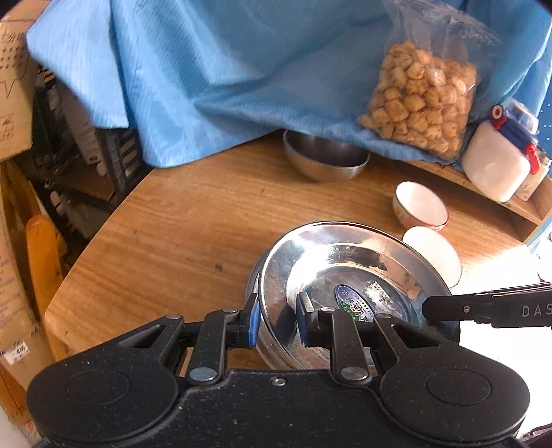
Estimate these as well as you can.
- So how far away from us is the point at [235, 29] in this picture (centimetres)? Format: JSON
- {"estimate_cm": 26.8}
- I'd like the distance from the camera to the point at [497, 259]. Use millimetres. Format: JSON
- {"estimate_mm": 318}
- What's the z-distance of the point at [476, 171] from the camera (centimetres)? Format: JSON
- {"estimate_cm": 30.0}
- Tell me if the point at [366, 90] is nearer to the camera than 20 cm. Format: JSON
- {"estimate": false}
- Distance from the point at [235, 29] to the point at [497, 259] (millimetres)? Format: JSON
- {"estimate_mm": 536}
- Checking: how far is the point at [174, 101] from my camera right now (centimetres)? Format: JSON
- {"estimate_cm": 31.0}
